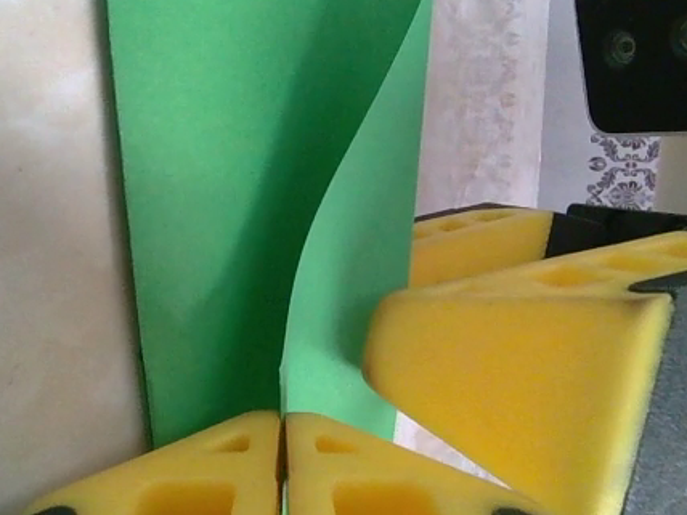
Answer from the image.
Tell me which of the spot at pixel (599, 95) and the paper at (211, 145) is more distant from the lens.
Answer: spot at pixel (599, 95)
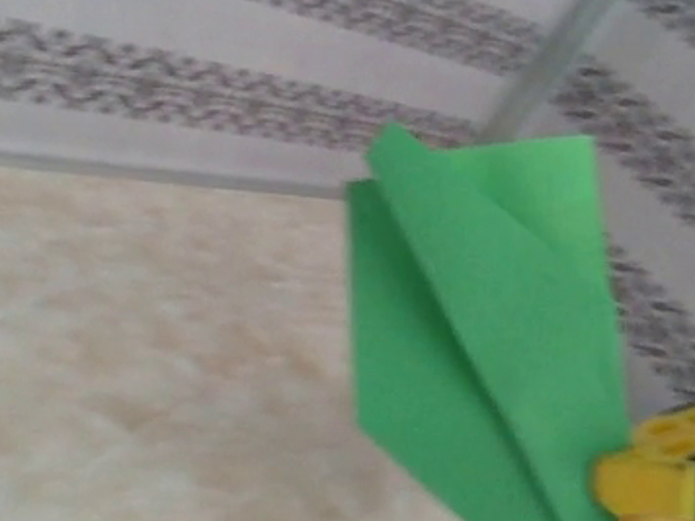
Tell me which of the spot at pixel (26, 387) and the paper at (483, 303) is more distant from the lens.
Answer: spot at pixel (26, 387)
